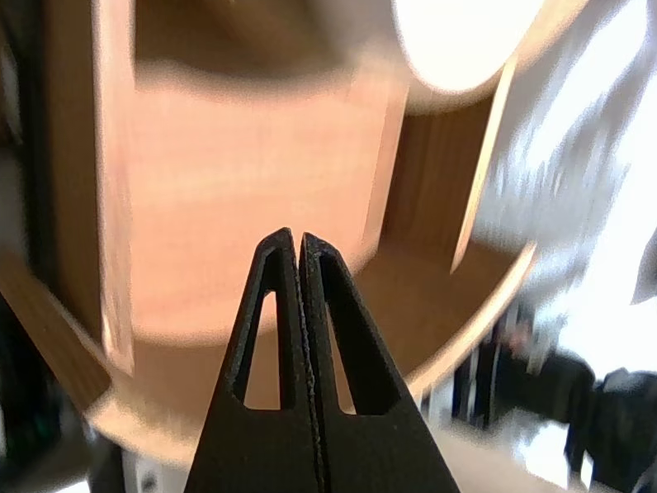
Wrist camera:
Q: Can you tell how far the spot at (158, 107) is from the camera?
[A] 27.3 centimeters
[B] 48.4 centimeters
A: A
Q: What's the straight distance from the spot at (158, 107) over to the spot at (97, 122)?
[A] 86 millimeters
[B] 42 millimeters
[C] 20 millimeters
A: A
